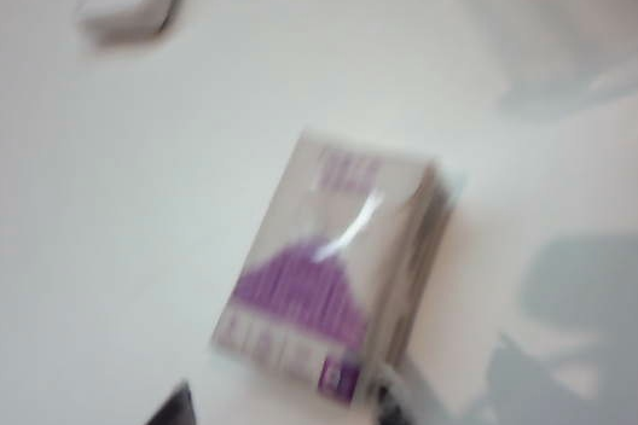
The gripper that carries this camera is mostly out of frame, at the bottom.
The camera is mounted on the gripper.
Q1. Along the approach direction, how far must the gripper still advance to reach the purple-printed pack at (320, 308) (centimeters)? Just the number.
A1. 6

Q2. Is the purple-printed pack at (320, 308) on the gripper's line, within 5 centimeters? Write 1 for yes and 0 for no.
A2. 1

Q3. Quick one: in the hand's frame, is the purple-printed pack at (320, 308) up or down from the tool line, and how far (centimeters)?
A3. down 3

